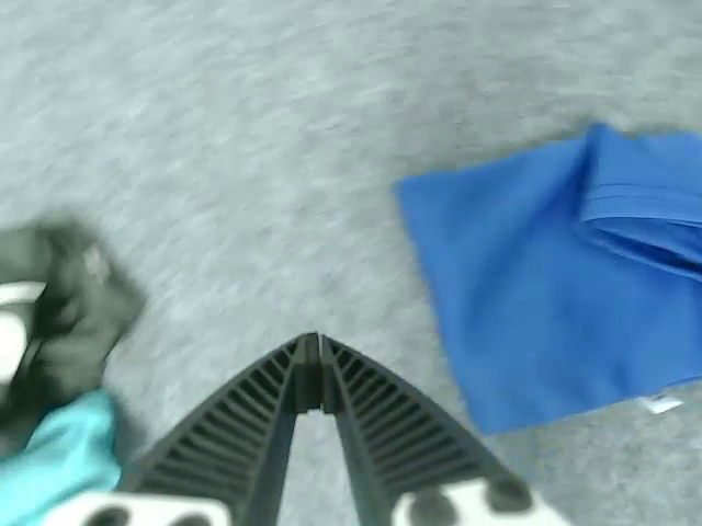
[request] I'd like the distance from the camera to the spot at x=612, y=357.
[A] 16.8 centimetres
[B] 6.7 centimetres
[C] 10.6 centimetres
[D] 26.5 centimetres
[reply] D
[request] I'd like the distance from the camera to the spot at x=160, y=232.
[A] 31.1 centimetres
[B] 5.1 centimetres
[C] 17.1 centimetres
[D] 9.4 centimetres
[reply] A
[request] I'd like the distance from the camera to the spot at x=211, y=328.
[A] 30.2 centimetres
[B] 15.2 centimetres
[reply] A
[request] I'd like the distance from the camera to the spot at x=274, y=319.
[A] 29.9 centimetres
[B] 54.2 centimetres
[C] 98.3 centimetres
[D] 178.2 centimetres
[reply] A
